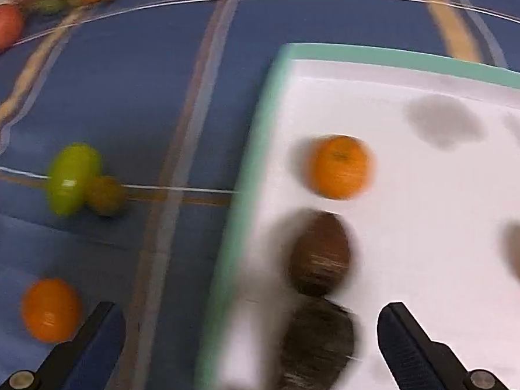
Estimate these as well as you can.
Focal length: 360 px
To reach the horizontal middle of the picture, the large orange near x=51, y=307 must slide right.
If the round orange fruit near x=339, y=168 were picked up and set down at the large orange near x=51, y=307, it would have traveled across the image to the left.
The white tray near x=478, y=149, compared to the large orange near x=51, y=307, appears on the right side in the image.
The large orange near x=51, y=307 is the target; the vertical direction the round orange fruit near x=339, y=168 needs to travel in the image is down.
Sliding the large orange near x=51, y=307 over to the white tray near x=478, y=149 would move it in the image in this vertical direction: up.
